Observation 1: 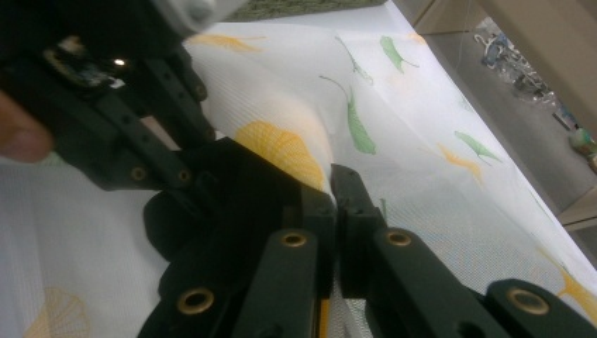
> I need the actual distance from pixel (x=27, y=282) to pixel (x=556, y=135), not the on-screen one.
1.837m
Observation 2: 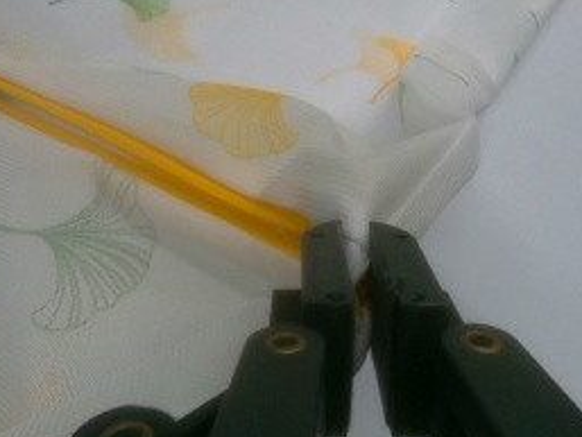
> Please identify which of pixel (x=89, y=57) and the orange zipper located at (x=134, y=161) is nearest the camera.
the orange zipper located at (x=134, y=161)
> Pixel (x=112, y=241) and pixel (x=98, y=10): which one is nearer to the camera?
pixel (x=112, y=241)
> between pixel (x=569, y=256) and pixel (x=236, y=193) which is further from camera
pixel (x=569, y=256)
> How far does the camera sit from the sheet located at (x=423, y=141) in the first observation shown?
0.318m
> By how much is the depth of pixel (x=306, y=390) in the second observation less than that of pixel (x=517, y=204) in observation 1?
0.262m
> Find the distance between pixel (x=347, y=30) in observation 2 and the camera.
0.285m
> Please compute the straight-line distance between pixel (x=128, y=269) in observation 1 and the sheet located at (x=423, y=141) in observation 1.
0.284m
